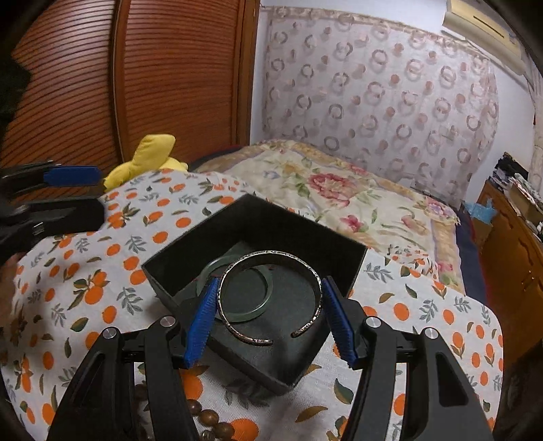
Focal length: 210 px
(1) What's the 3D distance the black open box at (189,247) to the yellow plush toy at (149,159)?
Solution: 45.5 cm.
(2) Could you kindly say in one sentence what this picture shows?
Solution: A black gripper holds an orange-rimmed ring in front of a black open box on a fruit-patterned cloth in a room.
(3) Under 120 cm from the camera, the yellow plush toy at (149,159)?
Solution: Yes.
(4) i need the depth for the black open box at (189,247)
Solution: 16.7 cm.
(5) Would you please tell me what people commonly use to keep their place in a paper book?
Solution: A bookmark
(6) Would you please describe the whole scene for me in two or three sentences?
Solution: A black open container lies tilted on a white cloth patterned with orange fruit and leaves, with a ring-shaped item inside it and an orange-rimmed ring held in front of it by a black gripper. Behind it are a floral-patterned surface, a pale panel decorated with circles, and a yellow item lying on the cloth. Brown slatted wooden doors stand at the back left, next to a light-coloured wall.
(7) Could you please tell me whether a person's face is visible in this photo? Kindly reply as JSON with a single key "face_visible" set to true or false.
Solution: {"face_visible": false}
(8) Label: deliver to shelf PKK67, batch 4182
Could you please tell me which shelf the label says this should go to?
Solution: Shelf PKK67
